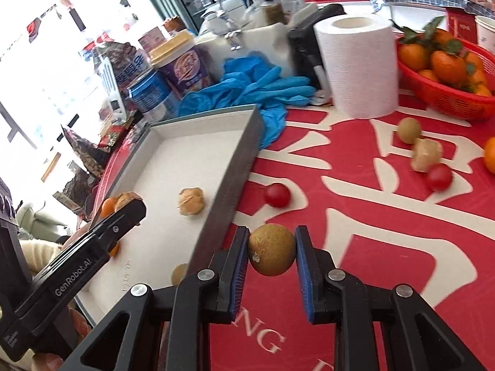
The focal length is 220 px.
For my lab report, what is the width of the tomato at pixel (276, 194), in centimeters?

2.3 centimeters

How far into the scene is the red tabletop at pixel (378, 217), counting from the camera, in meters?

0.156 meters

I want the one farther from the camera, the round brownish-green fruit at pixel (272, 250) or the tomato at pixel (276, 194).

the tomato

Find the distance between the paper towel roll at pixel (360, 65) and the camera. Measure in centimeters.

17.5 centimeters

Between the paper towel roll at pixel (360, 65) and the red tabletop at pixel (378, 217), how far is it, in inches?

5.3 inches

